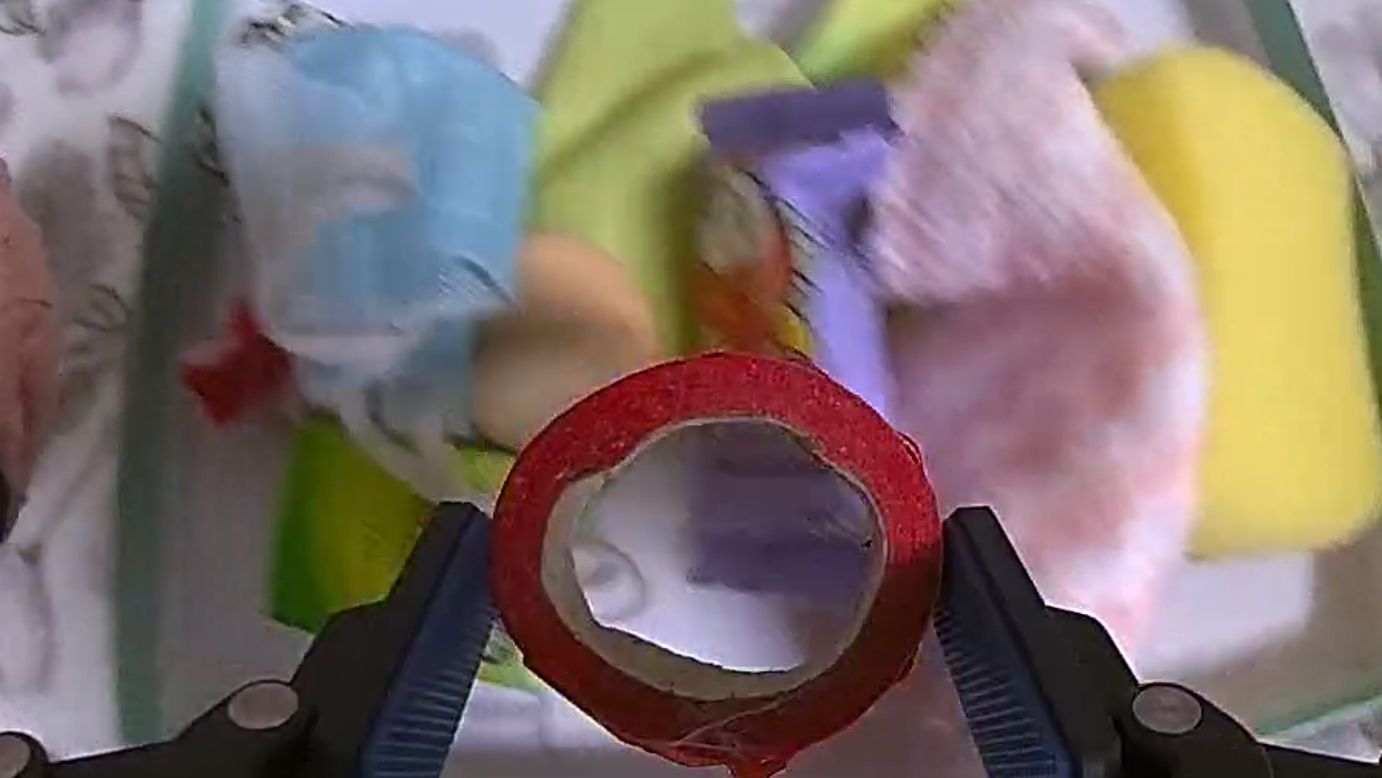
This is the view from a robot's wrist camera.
Would the blue face mask have a smaller row number than the red tape roll in an image array where row 0 is the top?
yes
If the photo were flipped upside down, which of the blue face mask or the red tape roll would end up nearer the bottom edge?
the blue face mask
In the camera's view, which way would the blue face mask need to slide to line up with the red tape roll: left or right?
right
In a horizontally flipped copy of this image, which side of the red tape roll would the blue face mask be on, left or right?
right
If the two were slid sideways, each keeping its distance from the camera, until they overlapped in the picture, which of the blue face mask or the red tape roll would be partly hidden?
the blue face mask
